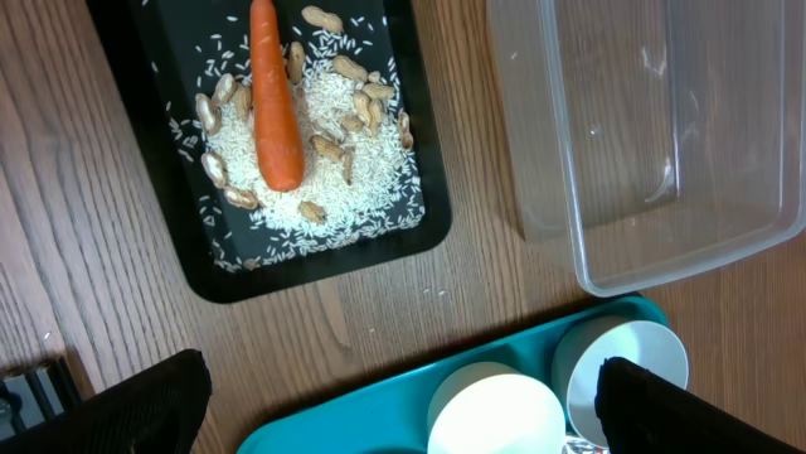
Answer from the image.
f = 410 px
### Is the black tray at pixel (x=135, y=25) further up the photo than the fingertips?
Yes

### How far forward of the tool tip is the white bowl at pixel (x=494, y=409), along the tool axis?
6.7 inches

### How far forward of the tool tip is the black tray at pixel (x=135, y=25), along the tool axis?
8.9 inches

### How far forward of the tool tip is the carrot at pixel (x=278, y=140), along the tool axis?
7.7 inches

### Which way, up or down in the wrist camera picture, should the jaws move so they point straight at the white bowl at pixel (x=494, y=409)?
Down

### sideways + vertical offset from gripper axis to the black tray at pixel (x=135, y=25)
6.9 inches to the left; 2.9 inches up

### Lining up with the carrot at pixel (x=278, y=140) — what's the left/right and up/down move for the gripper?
3.2 inches to the left; 0.2 inches up

